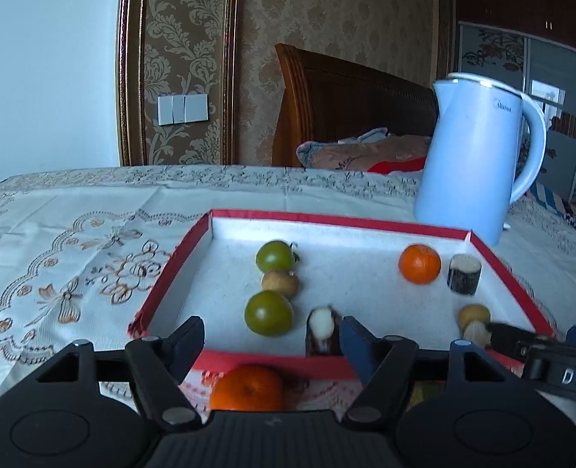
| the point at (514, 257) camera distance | 37.5cm |
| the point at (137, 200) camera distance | 44.9cm |
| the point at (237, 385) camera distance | 15.4cm |
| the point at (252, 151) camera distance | 124.8cm |
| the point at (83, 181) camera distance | 53.0cm |
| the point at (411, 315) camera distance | 25.8cm |
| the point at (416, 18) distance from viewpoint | 188.4cm |
